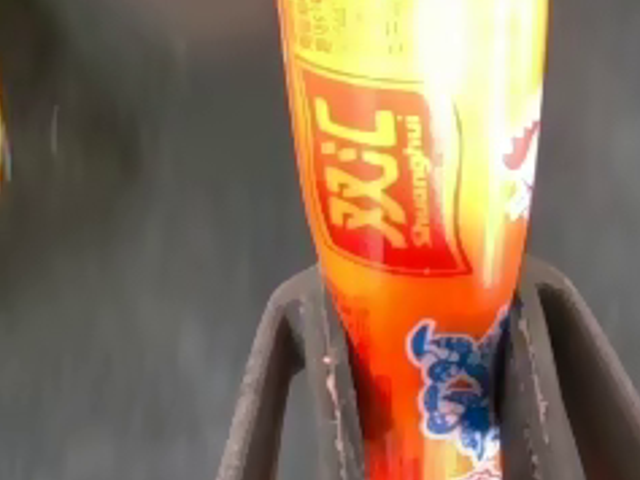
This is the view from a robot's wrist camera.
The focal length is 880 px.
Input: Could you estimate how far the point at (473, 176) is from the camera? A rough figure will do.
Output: 4 inches
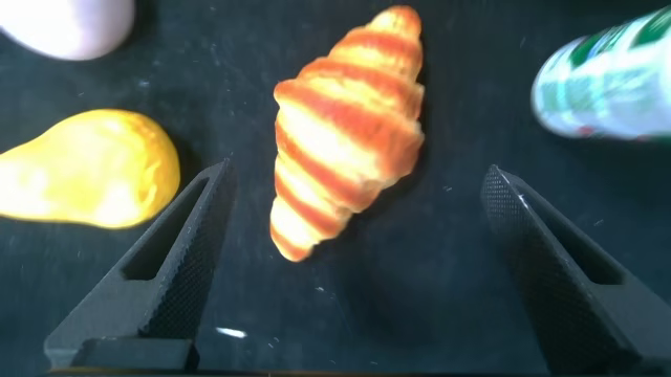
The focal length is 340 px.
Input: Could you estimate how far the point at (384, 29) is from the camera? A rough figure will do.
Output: 7 inches
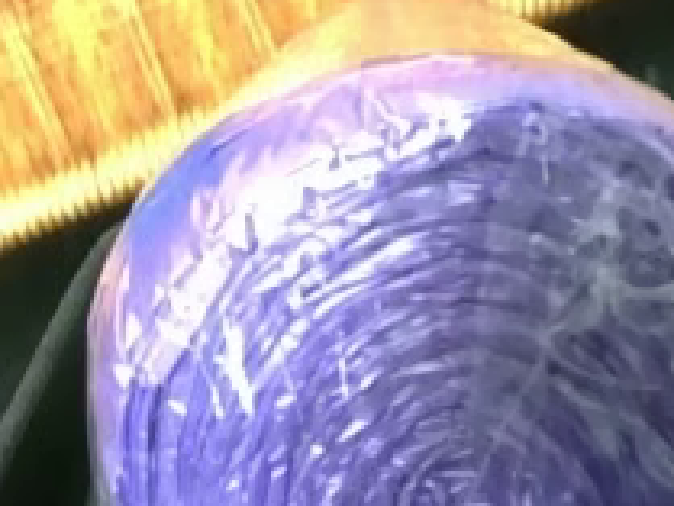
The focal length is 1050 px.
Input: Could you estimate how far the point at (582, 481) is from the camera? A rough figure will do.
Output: 3 inches
